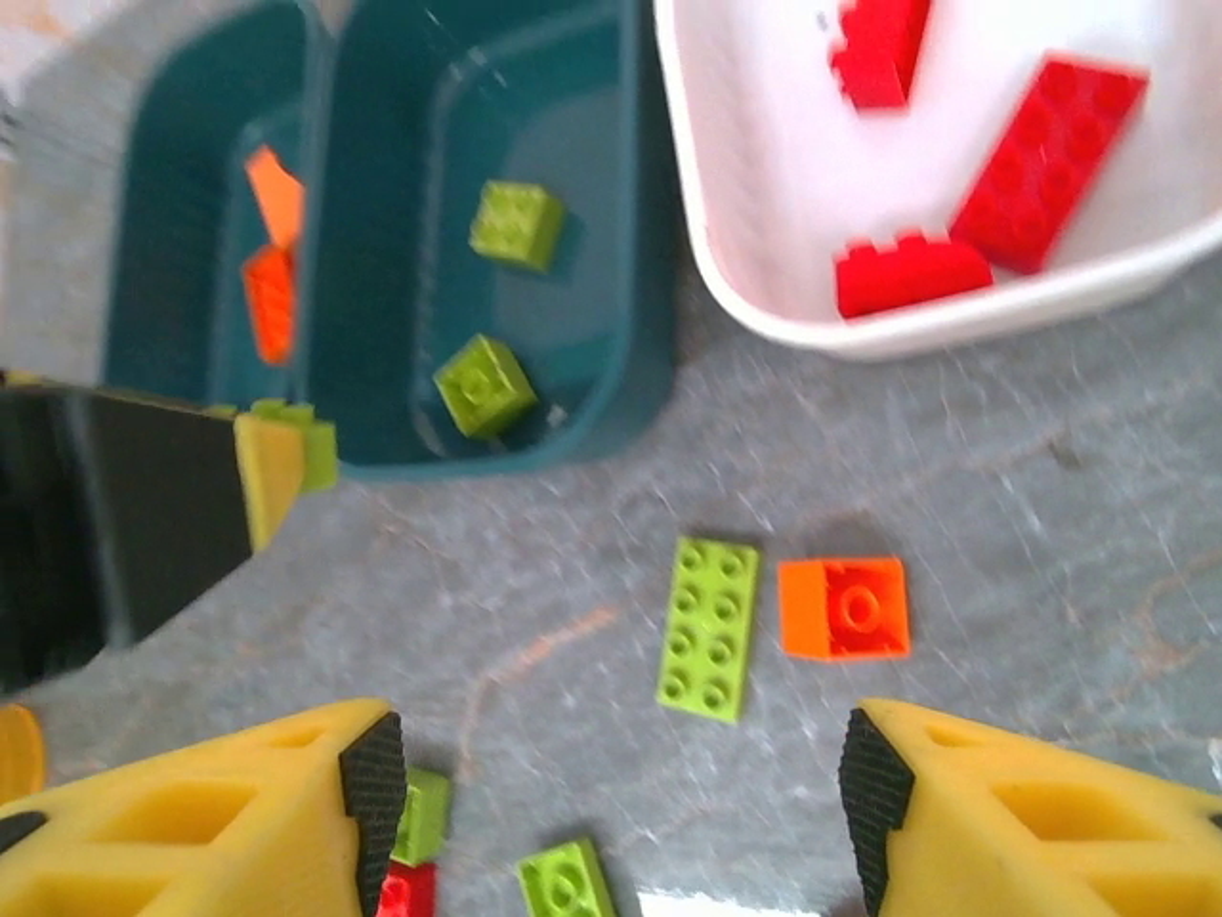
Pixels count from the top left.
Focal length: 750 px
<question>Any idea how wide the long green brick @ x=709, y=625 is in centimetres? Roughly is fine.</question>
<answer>Approximately 3cm</answer>
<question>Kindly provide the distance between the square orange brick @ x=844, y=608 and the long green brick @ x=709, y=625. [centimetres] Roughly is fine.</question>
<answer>Approximately 5cm</answer>
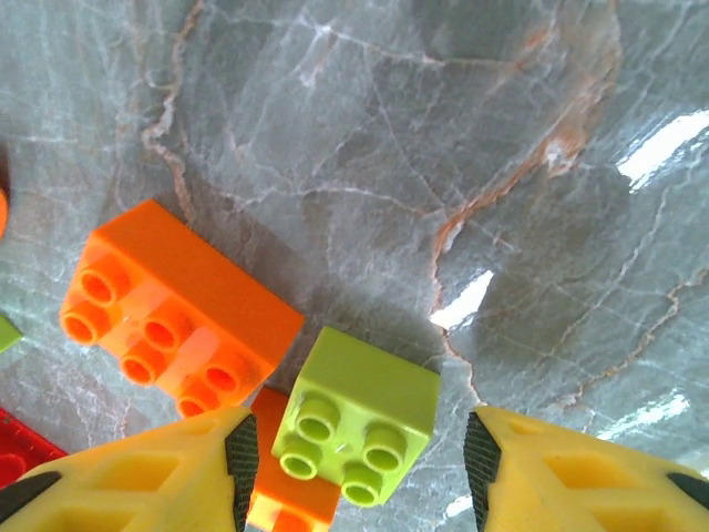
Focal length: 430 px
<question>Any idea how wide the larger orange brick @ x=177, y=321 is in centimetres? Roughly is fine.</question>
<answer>Approximately 5cm</answer>
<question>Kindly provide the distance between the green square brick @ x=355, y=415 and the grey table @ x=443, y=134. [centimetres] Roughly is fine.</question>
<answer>Approximately 6cm</answer>
